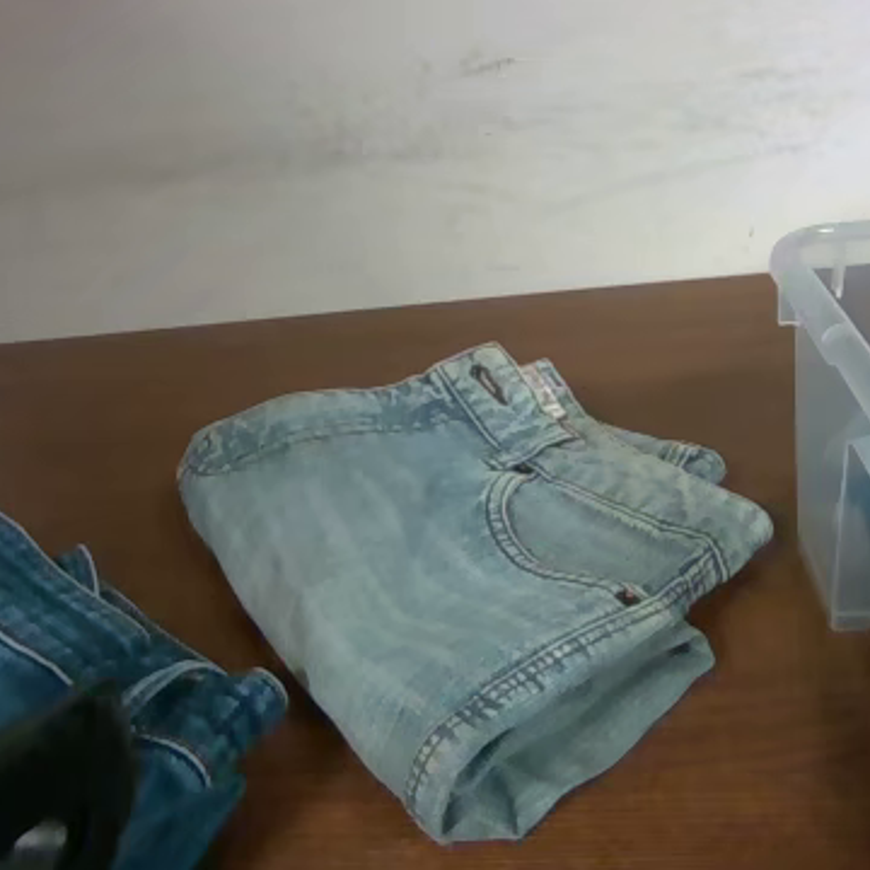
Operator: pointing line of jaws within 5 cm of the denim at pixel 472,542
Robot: no
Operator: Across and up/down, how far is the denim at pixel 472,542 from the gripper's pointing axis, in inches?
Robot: 0.8 to the left / 4.5 down
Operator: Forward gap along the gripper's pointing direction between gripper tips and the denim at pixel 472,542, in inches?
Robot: 8.2
